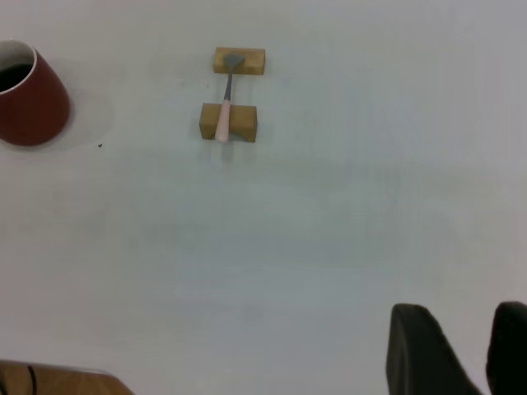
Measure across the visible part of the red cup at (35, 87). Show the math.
Real span: about 10.6 cm
Edge pixels: (35, 48), (35, 146)
Span in the image = 146 - 48 = 98 px
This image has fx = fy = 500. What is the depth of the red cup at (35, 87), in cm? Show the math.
Distance from the camera = focal length * real span / span in the image = 500 * 10.6 / 98 = 54.1 cm
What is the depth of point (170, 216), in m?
0.52
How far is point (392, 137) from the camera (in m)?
0.56
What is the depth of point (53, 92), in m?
0.55
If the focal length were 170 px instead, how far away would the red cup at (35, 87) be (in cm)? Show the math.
Distance from the camera = focal length * real span / span in the image = 170 * 10.6 / 98 = 18.4 cm
